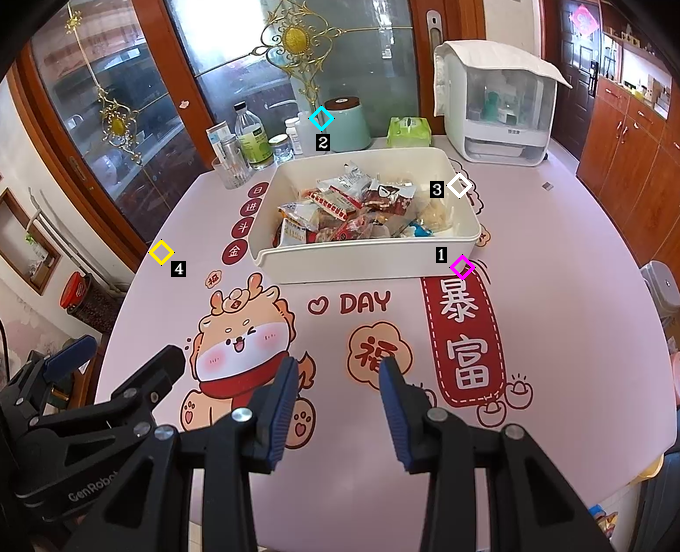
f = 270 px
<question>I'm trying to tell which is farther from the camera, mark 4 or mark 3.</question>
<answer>mark 4</answer>
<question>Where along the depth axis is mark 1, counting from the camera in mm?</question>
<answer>349</answer>
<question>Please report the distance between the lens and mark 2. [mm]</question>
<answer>659</answer>
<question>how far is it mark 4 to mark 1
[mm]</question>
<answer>642</answer>
